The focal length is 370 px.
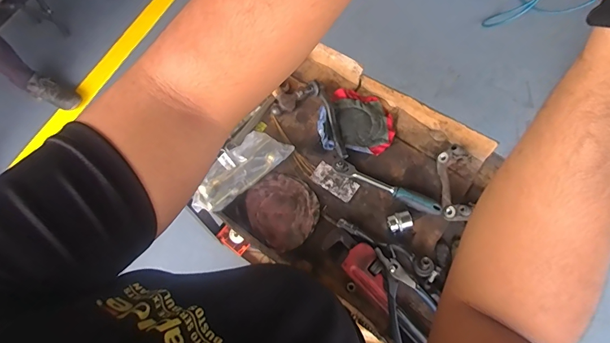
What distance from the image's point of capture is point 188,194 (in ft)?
0.98

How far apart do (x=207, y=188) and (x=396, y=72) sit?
1.51 meters

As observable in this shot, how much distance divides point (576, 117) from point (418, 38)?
77.15 inches

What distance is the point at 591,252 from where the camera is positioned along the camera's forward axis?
0.24m

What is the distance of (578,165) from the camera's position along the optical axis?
0.727 feet

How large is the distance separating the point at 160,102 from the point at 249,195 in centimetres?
53.4

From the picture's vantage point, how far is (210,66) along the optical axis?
26.0 cm

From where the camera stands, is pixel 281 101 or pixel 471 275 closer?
pixel 471 275

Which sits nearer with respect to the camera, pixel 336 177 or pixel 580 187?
pixel 580 187

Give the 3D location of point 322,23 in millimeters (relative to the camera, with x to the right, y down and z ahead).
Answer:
(12, -106, 266)

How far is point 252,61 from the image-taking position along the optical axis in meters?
0.26

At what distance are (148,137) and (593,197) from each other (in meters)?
0.28

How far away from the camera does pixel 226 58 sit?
258 millimetres

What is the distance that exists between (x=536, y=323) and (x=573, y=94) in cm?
15.7

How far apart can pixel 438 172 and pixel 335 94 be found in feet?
0.96

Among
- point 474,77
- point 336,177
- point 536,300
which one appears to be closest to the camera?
point 536,300

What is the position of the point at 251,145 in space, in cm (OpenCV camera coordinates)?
(-11.4, -5.6, 79.6)

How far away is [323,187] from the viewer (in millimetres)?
809

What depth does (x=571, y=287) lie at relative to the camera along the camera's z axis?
0.24 m

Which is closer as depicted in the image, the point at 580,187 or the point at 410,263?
the point at 580,187

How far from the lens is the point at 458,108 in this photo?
5.932 feet

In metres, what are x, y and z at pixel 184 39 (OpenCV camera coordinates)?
(-0.083, -0.091, 0.255)

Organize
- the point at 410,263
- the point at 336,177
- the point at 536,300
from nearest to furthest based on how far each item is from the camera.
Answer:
1. the point at 536,300
2. the point at 410,263
3. the point at 336,177
